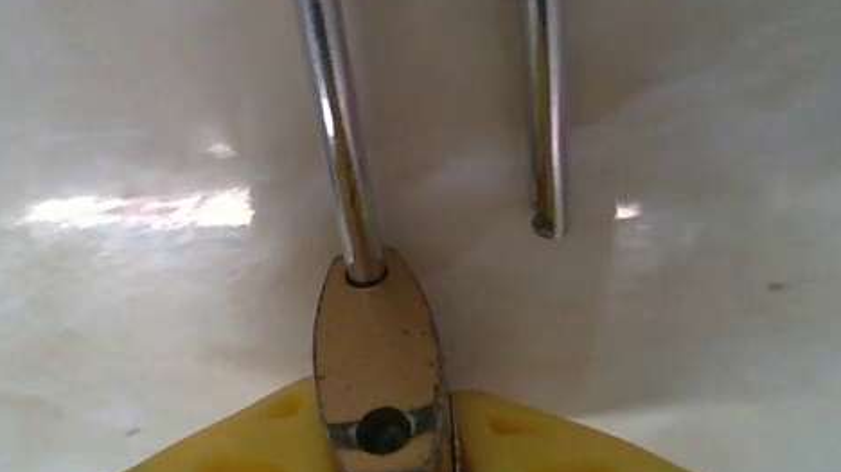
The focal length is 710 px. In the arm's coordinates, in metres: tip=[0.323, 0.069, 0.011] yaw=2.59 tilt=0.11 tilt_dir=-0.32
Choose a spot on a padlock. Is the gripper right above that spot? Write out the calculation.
Padlock: pixel (376, 349)
Spot straight below the gripper: (389, 425)
Gap right in the image ≈ 0.000 m
Gap up in the image ≈ 0.020 m
Image right, in the arm's axes = (cos(yaw), sin(yaw)) = (cos(2.59), sin(2.59)) = (-0.852, 0.524)
Image up, in the arm's axes = (-sin(yaw), cos(yaw)) = (-0.524, -0.852)
Move = gap right * image right + gap up * image up = 0.000 * (-0.852, 0.524) + 0.020 * (-0.524, -0.852) = (-0.010, -0.017) m
Goal = tip + move = (0.323, 0.069) + (-0.010, -0.017) = (0.313, 0.052) m
Length of the move = sqrt((-0.010)^2 + (-0.017)^2) = 0.01972 m
Lined up (within 0.02 m)? 0.01972 < 0.02, so yes
